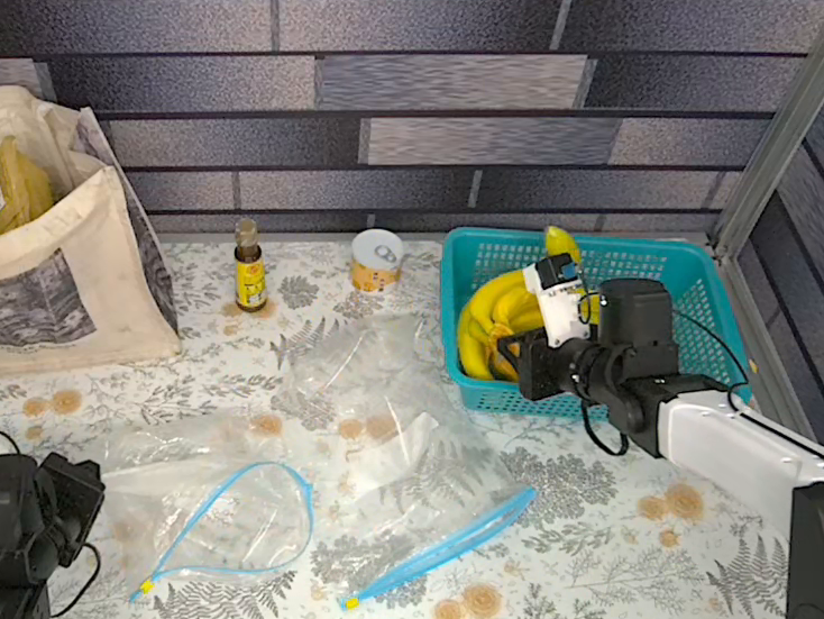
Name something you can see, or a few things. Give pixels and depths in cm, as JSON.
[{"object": "small yellow tin can", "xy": [375, 253], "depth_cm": 113.7}, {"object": "small brown sauce bottle", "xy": [250, 257], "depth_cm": 107.7}, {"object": "beige canvas tote bag", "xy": [1, 235], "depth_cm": 85.5}, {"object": "yellow item in tote", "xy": [28, 188], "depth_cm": 96.9}]
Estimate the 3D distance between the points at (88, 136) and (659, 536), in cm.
81.5
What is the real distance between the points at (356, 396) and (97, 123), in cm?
46.5
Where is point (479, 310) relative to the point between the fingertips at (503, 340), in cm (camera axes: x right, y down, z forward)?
-2.0, -3.5, 3.3
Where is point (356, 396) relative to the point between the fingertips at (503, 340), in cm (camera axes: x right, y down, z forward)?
-16.4, 7.4, 10.0
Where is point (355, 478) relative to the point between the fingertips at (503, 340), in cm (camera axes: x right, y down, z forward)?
-17.1, 16.5, 2.9
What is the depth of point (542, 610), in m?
0.885
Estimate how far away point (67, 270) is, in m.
0.916
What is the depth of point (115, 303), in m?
1.016
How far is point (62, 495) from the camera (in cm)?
77.6
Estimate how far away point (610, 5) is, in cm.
99.0
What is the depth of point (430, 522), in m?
0.890
